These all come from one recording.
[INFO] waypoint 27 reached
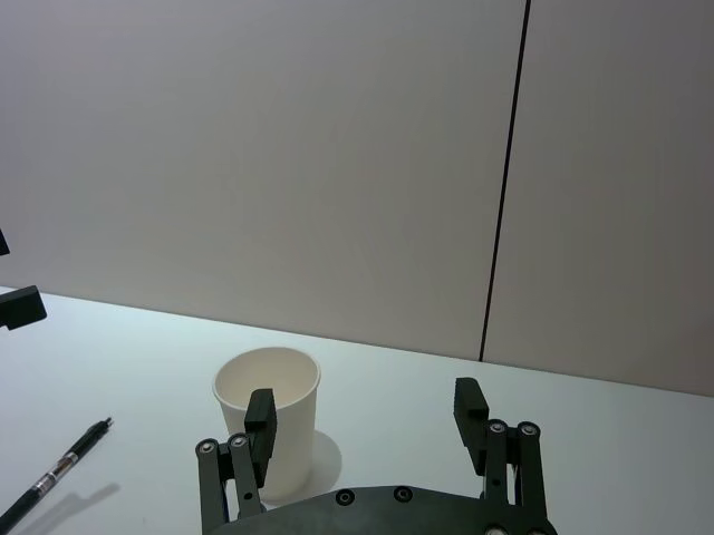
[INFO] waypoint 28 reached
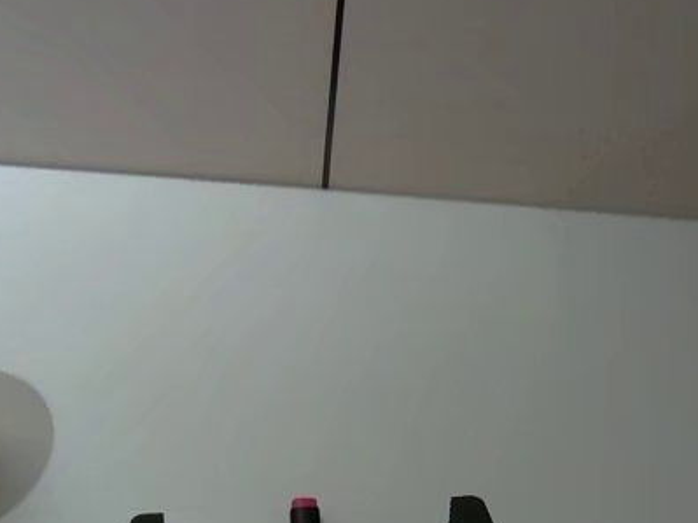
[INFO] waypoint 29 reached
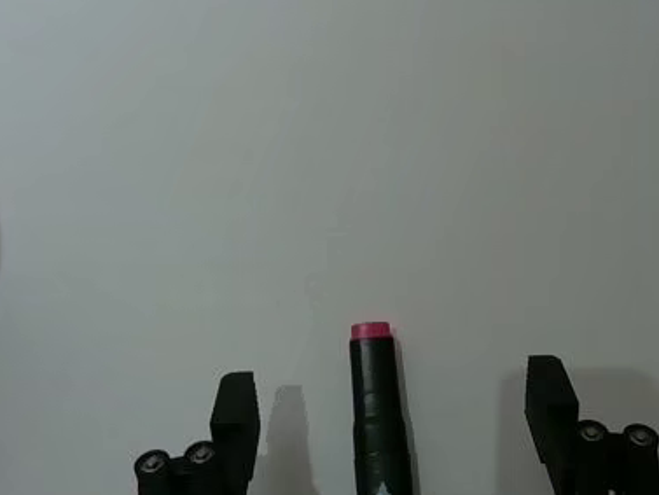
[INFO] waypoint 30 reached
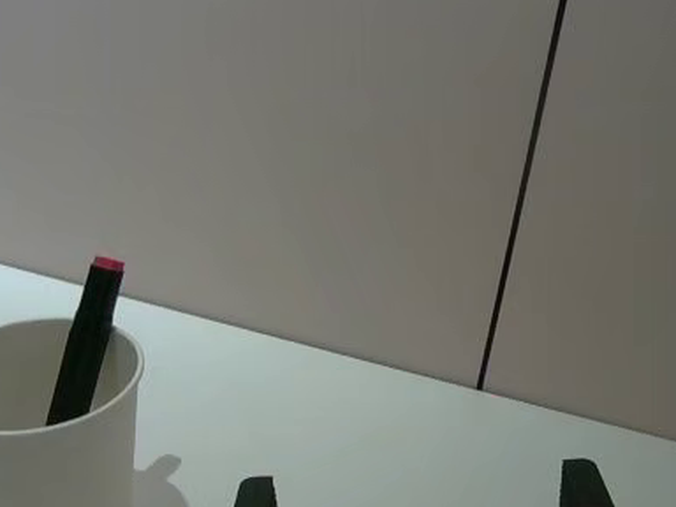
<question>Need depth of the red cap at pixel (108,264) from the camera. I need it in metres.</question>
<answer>0.347 m</answer>
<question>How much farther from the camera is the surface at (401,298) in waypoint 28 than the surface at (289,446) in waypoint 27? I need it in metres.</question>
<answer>0.057 m</answer>
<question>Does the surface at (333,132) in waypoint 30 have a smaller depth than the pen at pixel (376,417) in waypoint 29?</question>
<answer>no</answer>
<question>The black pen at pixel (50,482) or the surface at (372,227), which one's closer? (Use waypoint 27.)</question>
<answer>the black pen at pixel (50,482)</answer>
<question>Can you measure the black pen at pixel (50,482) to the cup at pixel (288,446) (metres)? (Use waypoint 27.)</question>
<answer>0.230 m</answer>
